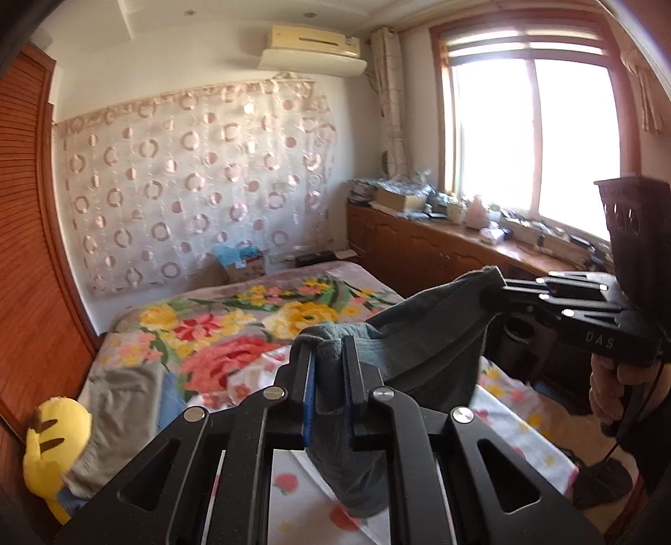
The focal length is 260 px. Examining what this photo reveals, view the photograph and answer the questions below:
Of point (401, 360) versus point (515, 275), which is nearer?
point (401, 360)

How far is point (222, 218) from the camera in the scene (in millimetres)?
1798

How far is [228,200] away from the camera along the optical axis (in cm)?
177.2

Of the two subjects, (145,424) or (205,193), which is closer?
(145,424)

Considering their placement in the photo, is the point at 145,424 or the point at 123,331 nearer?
the point at 145,424

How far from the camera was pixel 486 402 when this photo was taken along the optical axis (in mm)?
360

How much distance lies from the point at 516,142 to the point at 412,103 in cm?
91.1

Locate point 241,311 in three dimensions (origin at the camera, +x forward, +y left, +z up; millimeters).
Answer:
(1128, 393, -132)

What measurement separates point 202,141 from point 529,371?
2.63 meters

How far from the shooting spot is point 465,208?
1547 mm

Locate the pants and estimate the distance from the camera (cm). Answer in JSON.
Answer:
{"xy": [424, 344], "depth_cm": 13.7}

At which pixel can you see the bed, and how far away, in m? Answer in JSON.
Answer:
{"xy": [235, 319], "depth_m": 1.079}

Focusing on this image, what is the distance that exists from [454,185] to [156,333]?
2148 mm

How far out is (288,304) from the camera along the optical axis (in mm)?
1182

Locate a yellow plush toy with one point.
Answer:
(50, 445)

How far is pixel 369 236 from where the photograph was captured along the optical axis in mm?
2090

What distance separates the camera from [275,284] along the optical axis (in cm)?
135.5

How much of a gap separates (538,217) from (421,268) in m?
0.92

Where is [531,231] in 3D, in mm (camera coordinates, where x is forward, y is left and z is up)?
(1203, -1238, 313)

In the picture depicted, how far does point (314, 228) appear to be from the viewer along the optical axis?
2.15 metres
